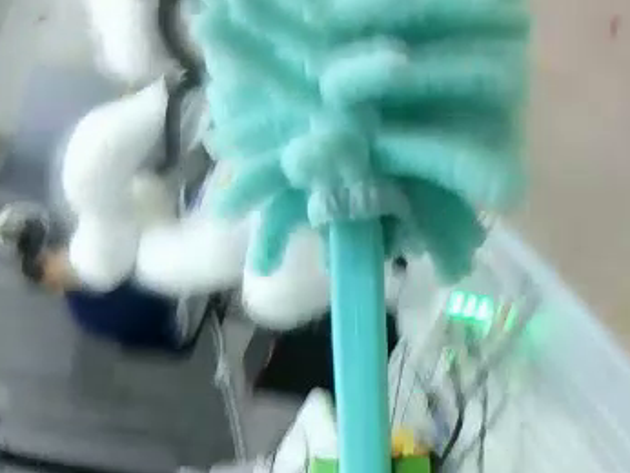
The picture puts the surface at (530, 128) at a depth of thirty-three inches.
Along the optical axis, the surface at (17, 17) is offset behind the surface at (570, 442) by one hundred ninety-three inches.
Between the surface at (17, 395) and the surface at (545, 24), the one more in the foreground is the surface at (545, 24).
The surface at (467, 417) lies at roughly thirty-eight inches from the camera.
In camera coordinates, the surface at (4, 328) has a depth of one hundred sixty-eight inches.
